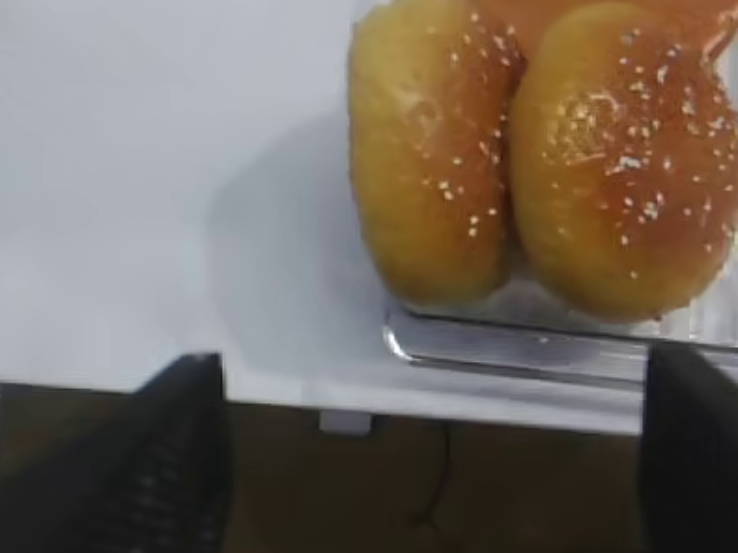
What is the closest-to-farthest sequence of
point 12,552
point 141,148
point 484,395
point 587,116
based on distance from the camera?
1. point 12,552
2. point 587,116
3. point 484,395
4. point 141,148

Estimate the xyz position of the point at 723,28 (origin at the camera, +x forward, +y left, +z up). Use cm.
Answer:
(29.6, -11.8, 8.2)

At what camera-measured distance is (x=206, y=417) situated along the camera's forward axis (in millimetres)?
112

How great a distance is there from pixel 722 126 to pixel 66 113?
23.4cm

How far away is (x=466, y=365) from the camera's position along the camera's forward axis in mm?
305

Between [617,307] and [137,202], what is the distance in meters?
0.179

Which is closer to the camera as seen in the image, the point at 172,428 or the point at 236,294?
the point at 172,428

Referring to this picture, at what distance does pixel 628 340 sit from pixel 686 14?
110 mm

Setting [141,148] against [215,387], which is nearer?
[215,387]

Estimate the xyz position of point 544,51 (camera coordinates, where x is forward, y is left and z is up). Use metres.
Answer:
(0.248, -0.048, 0.062)

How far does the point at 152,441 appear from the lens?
0.311ft

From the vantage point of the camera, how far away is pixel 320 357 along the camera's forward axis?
0.314m

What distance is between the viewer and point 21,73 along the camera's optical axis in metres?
0.356

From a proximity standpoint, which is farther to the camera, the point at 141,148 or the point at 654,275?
the point at 141,148

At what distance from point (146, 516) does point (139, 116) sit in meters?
0.271

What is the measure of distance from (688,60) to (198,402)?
0.198m

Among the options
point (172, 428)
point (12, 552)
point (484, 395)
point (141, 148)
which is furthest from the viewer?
point (141, 148)

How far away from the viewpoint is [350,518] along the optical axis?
118.4 cm

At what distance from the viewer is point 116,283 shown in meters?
0.331

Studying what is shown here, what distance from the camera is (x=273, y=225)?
1.071 feet

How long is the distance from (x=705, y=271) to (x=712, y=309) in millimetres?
45

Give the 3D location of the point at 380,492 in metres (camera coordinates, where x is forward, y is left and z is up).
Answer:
(1.183, -0.015, -0.275)

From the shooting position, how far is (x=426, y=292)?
0.247m
